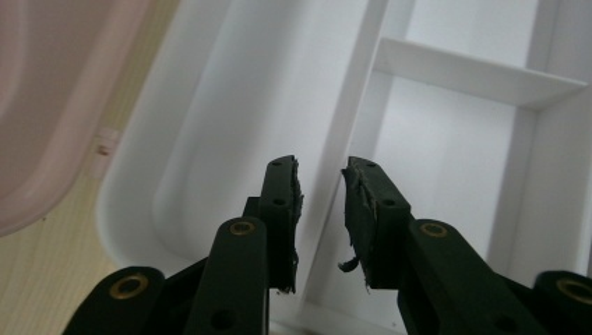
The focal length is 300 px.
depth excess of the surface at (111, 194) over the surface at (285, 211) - 2.9 centimeters.
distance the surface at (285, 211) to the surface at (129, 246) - 6.8 centimeters.
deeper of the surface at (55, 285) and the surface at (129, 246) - The surface at (55, 285).
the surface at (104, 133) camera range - 25.5 centimeters.
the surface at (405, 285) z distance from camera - 7.1 centimeters.
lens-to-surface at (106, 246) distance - 10.2 centimeters.
